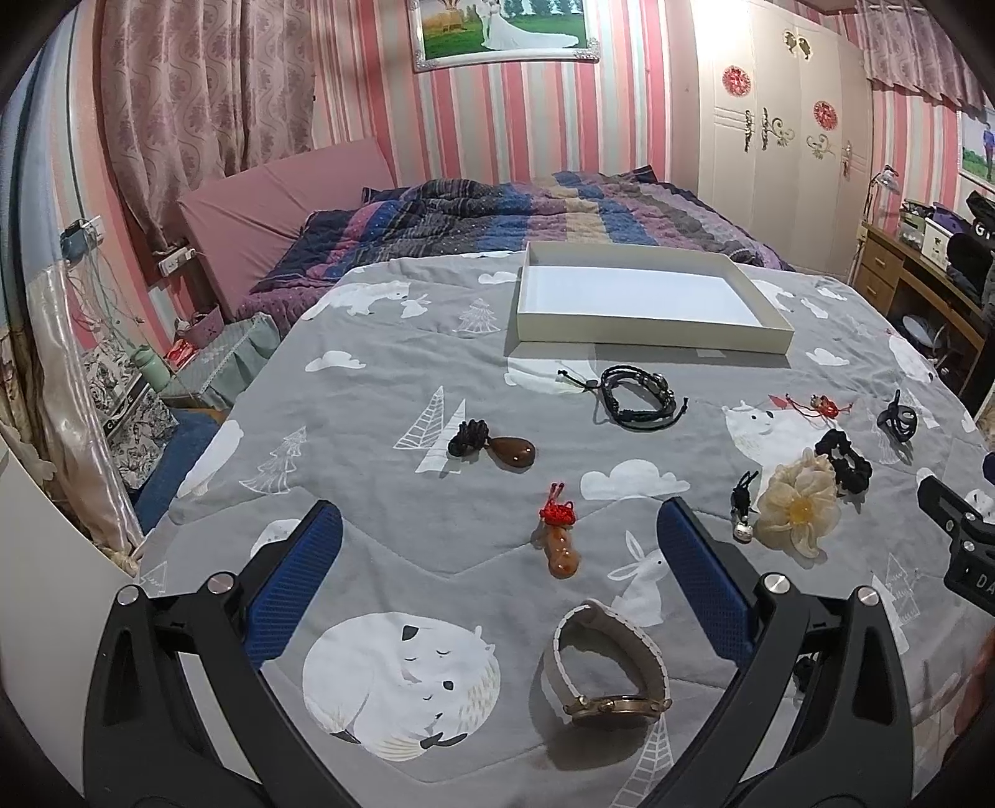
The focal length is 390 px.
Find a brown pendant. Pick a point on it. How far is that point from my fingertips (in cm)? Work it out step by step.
Where the fingertips would meet: at (495, 496), depth ≈ 13.1 cm
Brown pendant: at (497, 449), depth ≈ 29.4 cm
Forward = object depth − fingertip depth = 29.4 − 13.1 = 16.3 cm
Right of the fingertips ≈ 0.1 cm
Down from the fingertips ≈ 0.6 cm
Distance = √(forward² + right² + down²) = √(16.3² + 0.1² + 0.6²) = 16.3 cm
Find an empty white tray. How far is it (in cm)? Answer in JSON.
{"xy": [647, 329], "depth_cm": 37.9}
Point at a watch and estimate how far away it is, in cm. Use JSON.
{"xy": [606, 668], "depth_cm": 16.5}
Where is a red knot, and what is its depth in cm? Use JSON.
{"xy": [558, 544], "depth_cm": 22.8}
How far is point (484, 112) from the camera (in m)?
2.310
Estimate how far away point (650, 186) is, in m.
2.153
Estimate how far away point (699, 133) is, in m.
1.731
